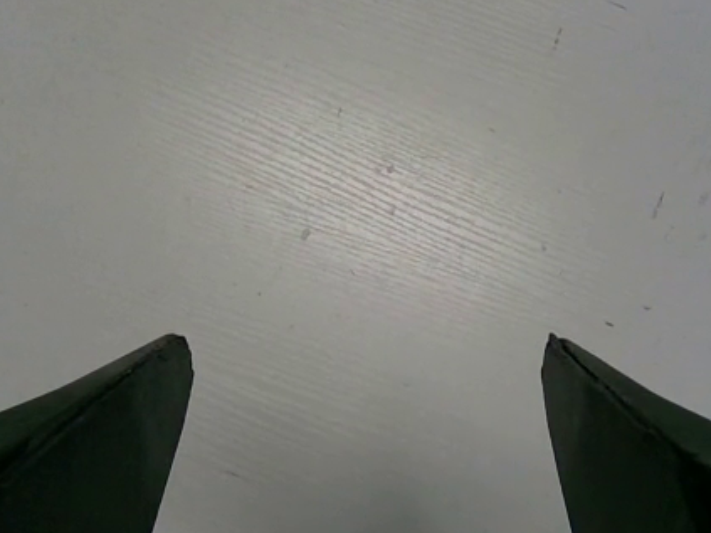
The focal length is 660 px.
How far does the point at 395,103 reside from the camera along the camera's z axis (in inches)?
13.93

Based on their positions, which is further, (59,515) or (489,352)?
(489,352)

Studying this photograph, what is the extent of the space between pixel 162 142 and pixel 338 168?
0.096 metres

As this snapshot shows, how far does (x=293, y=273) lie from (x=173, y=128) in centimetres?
10.2

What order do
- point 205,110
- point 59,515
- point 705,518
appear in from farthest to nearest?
point 205,110, point 59,515, point 705,518

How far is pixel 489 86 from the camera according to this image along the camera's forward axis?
1.154ft

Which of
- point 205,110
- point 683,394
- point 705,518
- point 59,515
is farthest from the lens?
point 205,110

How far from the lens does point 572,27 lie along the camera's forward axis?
352 mm

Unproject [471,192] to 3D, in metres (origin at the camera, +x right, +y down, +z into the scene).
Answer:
(0.062, -0.039, 0.347)

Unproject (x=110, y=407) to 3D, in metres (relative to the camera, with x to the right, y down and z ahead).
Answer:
(-0.040, 0.023, 0.109)

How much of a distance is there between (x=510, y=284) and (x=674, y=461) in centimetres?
26.5

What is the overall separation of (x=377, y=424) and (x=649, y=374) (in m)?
0.144

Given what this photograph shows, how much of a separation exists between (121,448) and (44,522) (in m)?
0.025

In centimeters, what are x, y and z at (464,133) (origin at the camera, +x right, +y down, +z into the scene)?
(5.9, -7.1, 35.0)

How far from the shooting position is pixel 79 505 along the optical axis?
9.9cm

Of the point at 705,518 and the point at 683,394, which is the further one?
the point at 683,394

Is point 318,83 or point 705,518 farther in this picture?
point 318,83

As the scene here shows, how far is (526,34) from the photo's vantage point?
1.158 feet

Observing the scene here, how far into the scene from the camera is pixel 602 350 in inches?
13.19

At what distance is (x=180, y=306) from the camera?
0.351 meters

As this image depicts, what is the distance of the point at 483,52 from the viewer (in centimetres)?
35.4

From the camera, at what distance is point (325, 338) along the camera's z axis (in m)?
0.344

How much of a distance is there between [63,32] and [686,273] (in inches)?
14.17
